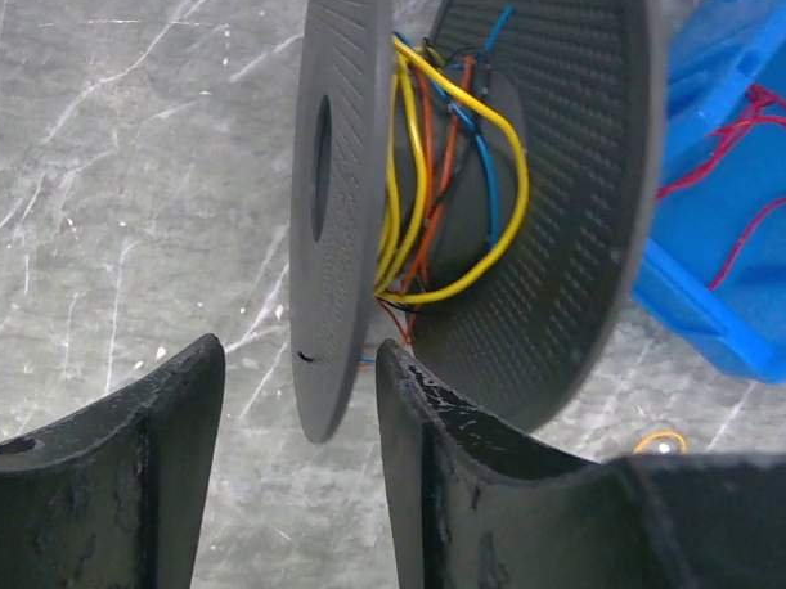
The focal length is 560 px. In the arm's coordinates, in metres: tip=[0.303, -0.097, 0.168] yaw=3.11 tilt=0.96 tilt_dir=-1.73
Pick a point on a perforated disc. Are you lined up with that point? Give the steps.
Perforated disc: at (510, 345)
Going straight down, the gripper lands at: (261, 331)
Offset right in the image ≈ 0.072 m
Offset up in the image ≈ -0.001 m
Image right, in the arm's axes = (cos(yaw), sin(yaw)) = (cos(3.11), sin(3.11)) = (-1.000, 0.032)
Image up, in the arm's axes = (-sin(yaw), cos(yaw)) = (-0.032, -1.000)
Move = offset right · image right + offset up · image up = 0.072 · (-1.000, 0.032) + (-0.001) · (-0.032, -1.000) = (-0.072, 0.003) m
Target = tip + move = (0.303, -0.097) + (-0.072, 0.003) = (0.231, -0.094) m
Length of the move = √((-0.072)² + 0.003²) = 0.072 m
Lined up (within 0.02 m)? 0.072 ≥ 0.02, so no
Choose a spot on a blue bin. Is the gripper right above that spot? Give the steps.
Blue bin: at (775, 326)
Going straight down, the gripper lands at: (261, 331)
Offset right in the image ≈ 0.275 m
Offset up in the image ≈ 0.006 m
Image right, in the arm's axes = (cos(yaw), sin(yaw)) = (cos(3.11), sin(3.11)) = (-1.000, 0.032)
Image up, in the arm's axes = (-sin(yaw), cos(yaw)) = (-0.032, -1.000)
Move = offset right · image right + offset up · image up = 0.275 · (-1.000, 0.032) + 0.006 · (-0.032, -1.000) = (-0.275, 0.003) m
Target = tip + move = (0.303, -0.097) + (-0.275, 0.003) = (0.028, -0.094) m
Length of the move = √((-0.275)² + 0.003²) = 0.275 m
Lined up (within 0.02 m)? 0.275 ≥ 0.02, so no
